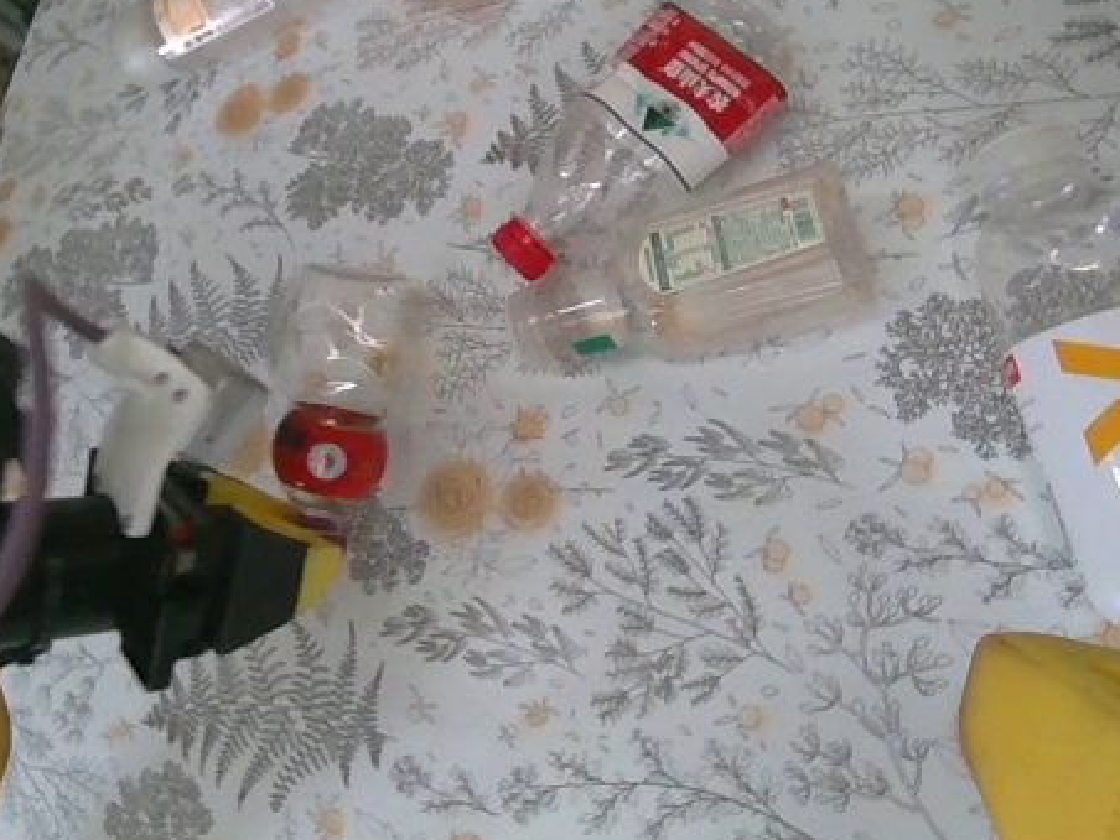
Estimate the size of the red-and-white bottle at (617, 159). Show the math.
Physical span ≈ 18.7 cm
Endpoints: (512, 265), (761, 16)
Span in pixels = √((761 − 512)² + (265 − 16)²) = 352 px
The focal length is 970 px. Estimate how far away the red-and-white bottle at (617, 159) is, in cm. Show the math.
Depth = focal length × physical span / span in pixels = 970 × 18.7 / 352 = 51.5 cm
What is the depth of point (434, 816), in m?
0.45
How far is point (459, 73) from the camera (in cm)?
58.6
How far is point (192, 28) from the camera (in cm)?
64.8
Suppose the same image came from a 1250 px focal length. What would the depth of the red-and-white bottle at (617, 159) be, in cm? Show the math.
Depth = focal length × physical span / span in pixels = 1250 × 18.7 / 352 = 66.4 cm
